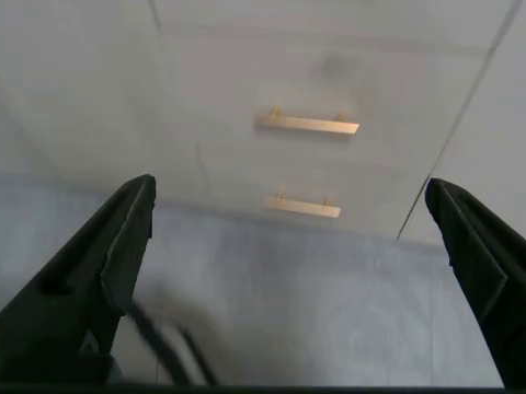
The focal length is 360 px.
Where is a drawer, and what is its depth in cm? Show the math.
Position in the image: (452, 22)
Endpoints: (161, 24), (500, 24)
Size in the image = 500 - 161 = 339 px
Real size: about 39.6 cm
Depth = focal length * real size / size in the image = 360 * 39.6 / 339 = 42.1 cm
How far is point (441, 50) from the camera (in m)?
0.426
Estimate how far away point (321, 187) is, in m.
0.692
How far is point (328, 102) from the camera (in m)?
0.519
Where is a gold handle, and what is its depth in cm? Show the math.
Position in the image: (274, 120)
Endpoints: (257, 115), (358, 124)
Size in the image = sqrt((358 - 257)^2 + (124 - 115)^2) = 101 px
Real size: about 15.4 cm
Depth = focal length * real size / size in the image = 360 * 15.4 / 101 = 54.9 cm
